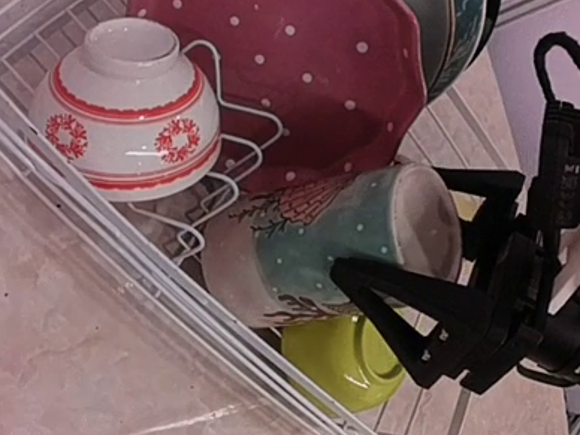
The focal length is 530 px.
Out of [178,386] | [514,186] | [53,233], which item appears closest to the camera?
[514,186]

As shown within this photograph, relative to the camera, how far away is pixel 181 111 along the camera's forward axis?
9.88 inches

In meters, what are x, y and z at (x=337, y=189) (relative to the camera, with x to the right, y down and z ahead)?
(0.024, -0.014, 0.264)

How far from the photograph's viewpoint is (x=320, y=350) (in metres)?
0.35

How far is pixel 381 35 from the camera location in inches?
11.24

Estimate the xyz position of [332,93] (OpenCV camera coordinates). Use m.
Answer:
(0.026, -0.077, 0.321)

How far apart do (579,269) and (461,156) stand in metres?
0.47

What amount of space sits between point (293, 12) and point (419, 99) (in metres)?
0.09

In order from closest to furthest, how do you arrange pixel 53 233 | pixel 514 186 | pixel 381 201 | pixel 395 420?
pixel 381 201
pixel 514 186
pixel 53 233
pixel 395 420

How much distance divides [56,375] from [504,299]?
25.4 cm

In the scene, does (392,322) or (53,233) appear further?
(53,233)

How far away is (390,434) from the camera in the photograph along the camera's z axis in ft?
1.52

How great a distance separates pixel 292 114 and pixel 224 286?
4.61 inches

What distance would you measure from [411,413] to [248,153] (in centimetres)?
30.8

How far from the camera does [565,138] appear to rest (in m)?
0.19

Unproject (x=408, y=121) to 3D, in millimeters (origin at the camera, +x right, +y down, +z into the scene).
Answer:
(70, -57, 304)

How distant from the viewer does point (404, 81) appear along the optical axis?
0.30 metres

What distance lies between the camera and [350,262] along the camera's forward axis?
25.1 centimetres

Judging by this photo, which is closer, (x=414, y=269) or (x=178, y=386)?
(x=414, y=269)

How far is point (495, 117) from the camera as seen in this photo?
76.3 cm

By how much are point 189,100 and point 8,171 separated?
13.3 centimetres

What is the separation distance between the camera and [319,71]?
0.31 m

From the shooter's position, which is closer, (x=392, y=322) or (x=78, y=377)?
(x=392, y=322)
